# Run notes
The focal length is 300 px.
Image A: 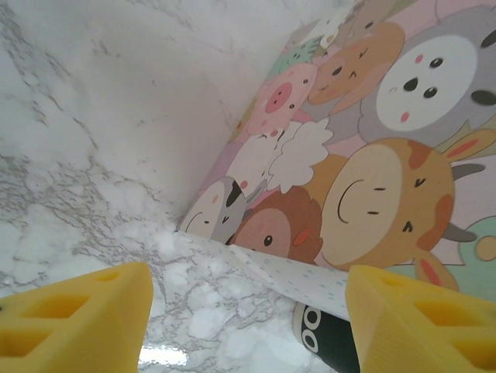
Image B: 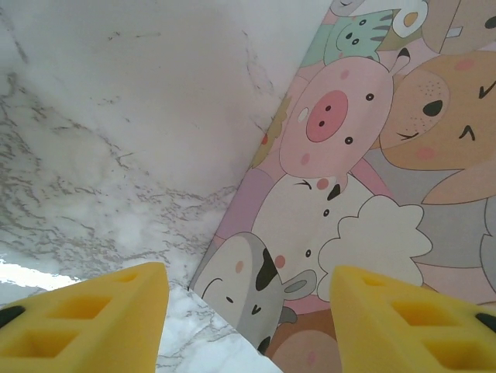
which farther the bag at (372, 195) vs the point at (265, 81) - the point at (265, 81)
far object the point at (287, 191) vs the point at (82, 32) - the point at (287, 191)
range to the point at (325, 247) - 12.0 cm
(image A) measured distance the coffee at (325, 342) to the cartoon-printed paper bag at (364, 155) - 18.8 cm
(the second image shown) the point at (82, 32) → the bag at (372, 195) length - 12.0 cm
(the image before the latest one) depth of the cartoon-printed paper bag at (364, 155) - 12.8 cm
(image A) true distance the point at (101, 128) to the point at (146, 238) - 7.2 cm
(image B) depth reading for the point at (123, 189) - 12.8 cm
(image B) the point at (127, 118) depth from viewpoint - 12.2 cm
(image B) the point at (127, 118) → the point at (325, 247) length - 9.5 cm
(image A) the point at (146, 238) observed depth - 19.2 cm
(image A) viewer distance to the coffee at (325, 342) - 25.0 cm
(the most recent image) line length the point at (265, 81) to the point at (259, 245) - 8.8 cm
